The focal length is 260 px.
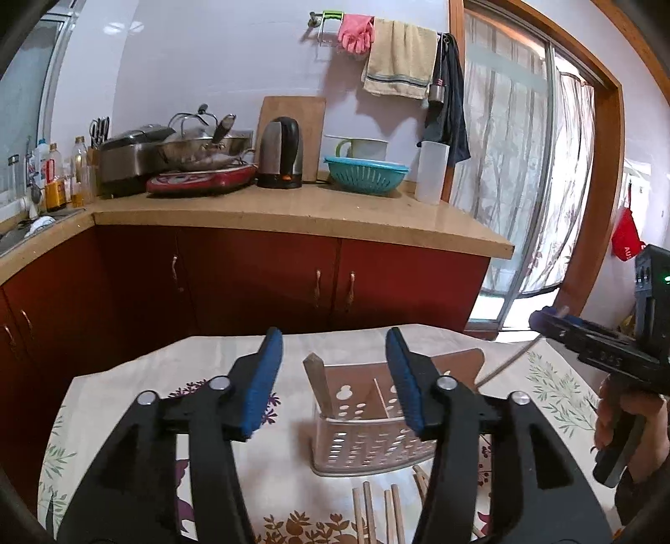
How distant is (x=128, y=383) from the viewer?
284 millimetres

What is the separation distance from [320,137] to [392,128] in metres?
0.29

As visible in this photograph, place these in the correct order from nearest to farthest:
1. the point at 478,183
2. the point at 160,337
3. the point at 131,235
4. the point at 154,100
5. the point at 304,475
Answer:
the point at 304,475
the point at 131,235
the point at 160,337
the point at 154,100
the point at 478,183

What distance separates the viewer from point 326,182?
0.95 meters

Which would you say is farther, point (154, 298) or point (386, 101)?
point (386, 101)

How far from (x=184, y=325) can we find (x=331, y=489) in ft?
2.00

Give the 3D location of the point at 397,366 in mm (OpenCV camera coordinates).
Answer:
(27, 41, 101)

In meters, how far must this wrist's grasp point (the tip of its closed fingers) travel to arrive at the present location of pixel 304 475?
0.23

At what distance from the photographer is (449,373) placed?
0.814 feet

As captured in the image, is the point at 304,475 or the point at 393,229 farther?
the point at 393,229

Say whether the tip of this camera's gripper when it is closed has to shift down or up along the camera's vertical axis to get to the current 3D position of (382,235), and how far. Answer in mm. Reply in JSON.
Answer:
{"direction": "up", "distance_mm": 104}

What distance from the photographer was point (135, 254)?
1.804 feet

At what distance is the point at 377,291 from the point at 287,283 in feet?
0.67

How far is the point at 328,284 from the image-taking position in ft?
1.89

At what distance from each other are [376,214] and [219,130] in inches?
16.43

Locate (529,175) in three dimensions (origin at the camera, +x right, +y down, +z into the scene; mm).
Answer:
(1141, -556, 1108)

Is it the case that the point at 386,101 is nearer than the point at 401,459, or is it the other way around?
the point at 401,459

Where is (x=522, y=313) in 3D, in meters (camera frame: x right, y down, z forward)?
(1.351, 0.311, 1.476)

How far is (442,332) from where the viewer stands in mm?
529

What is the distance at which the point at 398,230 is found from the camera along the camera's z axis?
49.8cm

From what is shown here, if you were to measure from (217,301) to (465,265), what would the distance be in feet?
2.00

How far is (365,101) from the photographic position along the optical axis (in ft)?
2.83

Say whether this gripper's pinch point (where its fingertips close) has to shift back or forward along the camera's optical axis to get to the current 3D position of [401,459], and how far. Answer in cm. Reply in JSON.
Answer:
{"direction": "forward", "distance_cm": 10.0}

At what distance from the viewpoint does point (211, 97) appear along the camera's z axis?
0.84 meters

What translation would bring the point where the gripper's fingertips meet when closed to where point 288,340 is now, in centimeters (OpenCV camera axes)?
(-8.6, 9.7, 33.7)

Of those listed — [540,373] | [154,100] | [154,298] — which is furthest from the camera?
[154,100]

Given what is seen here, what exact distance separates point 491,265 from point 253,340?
4.634 ft
